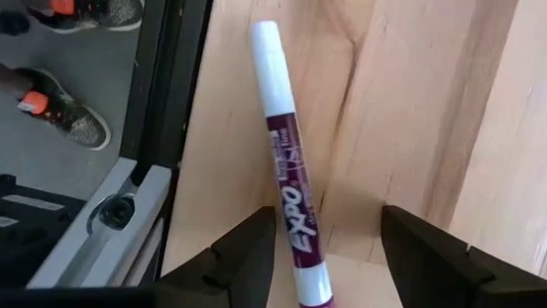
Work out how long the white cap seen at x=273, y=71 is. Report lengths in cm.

2.6 centimetres

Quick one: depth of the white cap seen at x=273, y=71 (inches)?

3.5 inches

